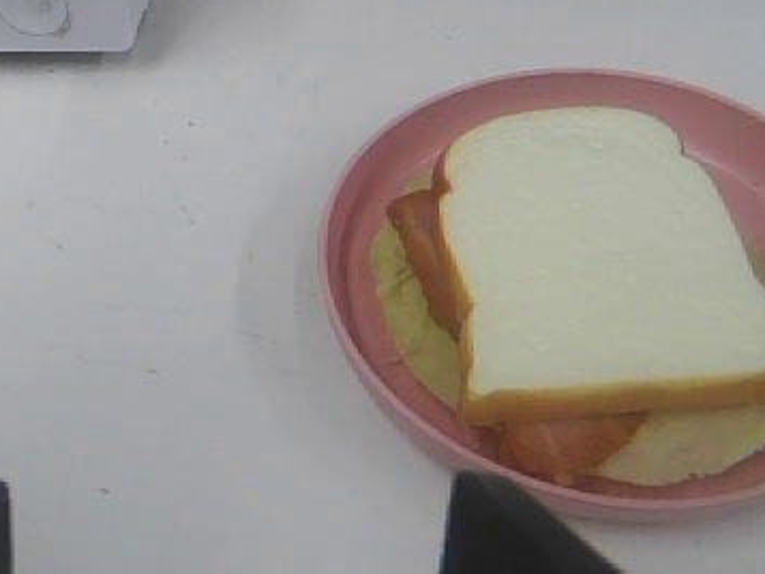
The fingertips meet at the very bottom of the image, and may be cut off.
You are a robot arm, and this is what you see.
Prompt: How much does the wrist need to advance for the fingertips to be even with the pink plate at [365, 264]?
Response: 0.300 m

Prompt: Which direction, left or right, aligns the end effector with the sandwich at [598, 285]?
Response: Right

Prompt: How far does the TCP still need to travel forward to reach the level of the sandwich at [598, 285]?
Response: 0.242 m

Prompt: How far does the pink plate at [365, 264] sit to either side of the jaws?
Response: Right 0.062 m

